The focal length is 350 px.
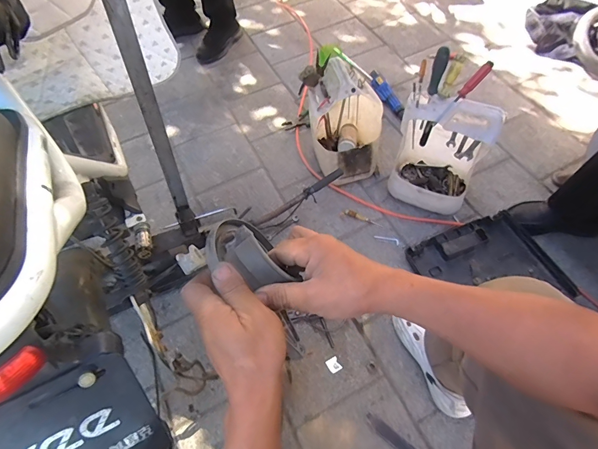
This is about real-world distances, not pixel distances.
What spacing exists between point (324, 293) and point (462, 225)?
82.8 centimetres

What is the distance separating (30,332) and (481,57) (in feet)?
6.05

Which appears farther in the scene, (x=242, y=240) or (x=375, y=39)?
(x=375, y=39)

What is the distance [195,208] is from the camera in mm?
1121

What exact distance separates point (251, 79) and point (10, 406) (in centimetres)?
139.4

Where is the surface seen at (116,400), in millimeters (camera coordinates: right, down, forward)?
(-169, 163, 334)

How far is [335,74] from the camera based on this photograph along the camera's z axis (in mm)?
950

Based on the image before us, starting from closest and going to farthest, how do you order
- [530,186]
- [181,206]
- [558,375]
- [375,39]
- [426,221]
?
[558,375]
[181,206]
[426,221]
[530,186]
[375,39]

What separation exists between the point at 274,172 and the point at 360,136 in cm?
31.1

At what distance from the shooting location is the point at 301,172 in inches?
45.79

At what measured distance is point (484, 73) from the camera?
0.79 m

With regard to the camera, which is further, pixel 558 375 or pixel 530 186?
pixel 530 186

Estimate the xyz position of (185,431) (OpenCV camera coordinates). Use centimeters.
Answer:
(-25.3, 46.5, 80.3)

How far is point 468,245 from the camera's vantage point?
3.238ft

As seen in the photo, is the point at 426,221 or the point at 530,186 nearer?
the point at 426,221

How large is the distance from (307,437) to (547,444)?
21.43 inches

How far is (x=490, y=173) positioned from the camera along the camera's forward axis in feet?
3.88

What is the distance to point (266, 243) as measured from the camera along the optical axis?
1.539 feet

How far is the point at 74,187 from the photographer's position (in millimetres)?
497

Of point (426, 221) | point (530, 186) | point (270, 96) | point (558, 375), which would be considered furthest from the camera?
point (270, 96)

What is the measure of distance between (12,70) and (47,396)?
3.144ft

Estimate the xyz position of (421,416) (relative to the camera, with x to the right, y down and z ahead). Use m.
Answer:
(0.280, 0.437, 0.798)

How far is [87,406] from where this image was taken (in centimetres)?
32.6
